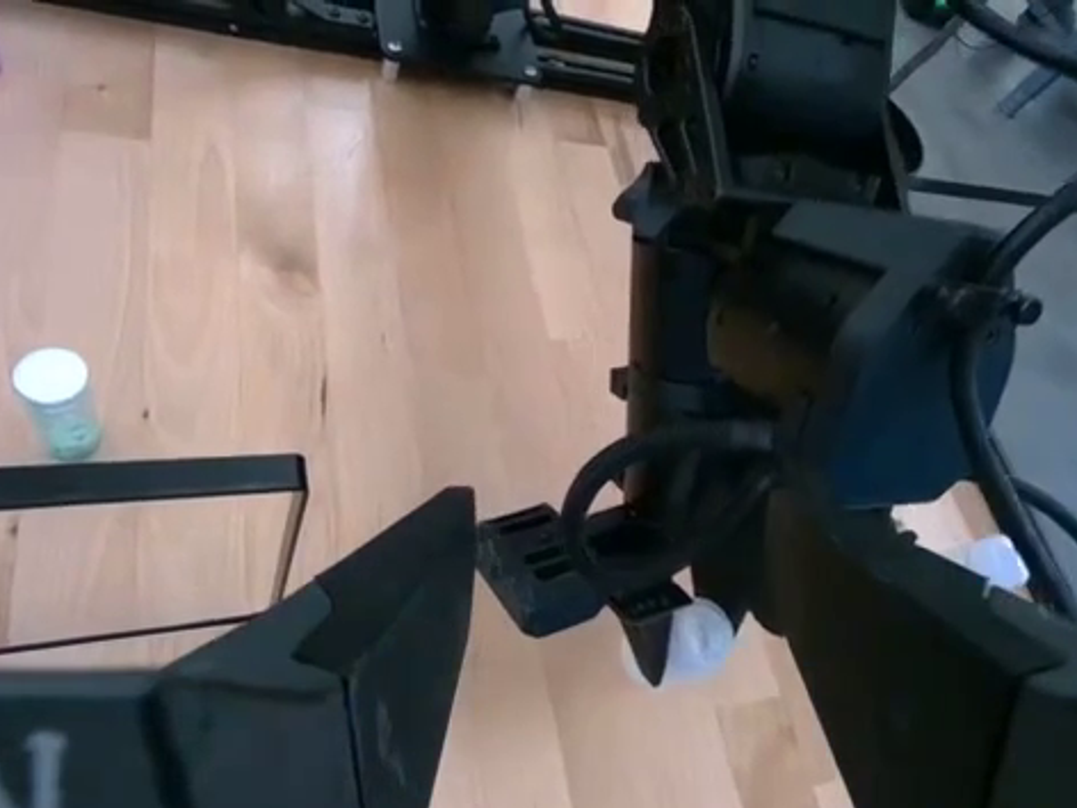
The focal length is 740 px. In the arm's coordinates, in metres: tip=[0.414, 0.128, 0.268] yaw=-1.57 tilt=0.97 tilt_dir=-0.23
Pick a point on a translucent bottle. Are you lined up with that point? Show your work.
Translucent bottle: at (49, 377)
Where the gripper would land if lowered straight down: (364, 769)
Error right in the image ≈ -0.156 m
Error up in the image ≈ 0.130 m
Image right, in the arm's axes = (cos(yaw), sin(yaw)) = (cos(-1.57), sin(-1.57)) = (0.001, -1.000)
Image up, in the arm's axes = (-sin(yaw), cos(yaw)) = (1.000, 0.001)
Move = error right × image right + error up × image up = -0.156 × (0.001, -1.000) + 0.130 × (1.000, 0.001) = (0.130, 0.156) m
Goal = tip + move = (0.414, 0.128) + (0.130, 0.156) = (0.544, 0.284) m
Length of the move = √(0.130² + 0.156²) = 0.203 m
Lined up (within 0.02 m)? 0.203 ≥ 0.02, so no
